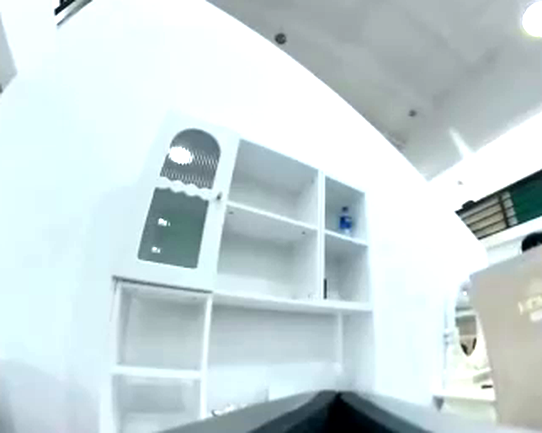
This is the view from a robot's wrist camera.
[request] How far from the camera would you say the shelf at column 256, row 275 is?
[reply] 3.7 ft.
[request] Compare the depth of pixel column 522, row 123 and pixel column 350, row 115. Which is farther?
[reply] Pixel column 522, row 123.
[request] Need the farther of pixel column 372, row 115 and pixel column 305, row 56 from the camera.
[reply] Pixel column 372, row 115.
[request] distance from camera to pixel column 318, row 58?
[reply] 13.5 ft.
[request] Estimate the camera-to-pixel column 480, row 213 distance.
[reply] 12.1 ft.
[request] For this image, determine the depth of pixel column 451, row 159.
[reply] 14.2 ft.
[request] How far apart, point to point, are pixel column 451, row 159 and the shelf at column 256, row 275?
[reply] 16.6 ft.
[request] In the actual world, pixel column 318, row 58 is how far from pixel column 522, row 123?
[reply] 13.8 ft.
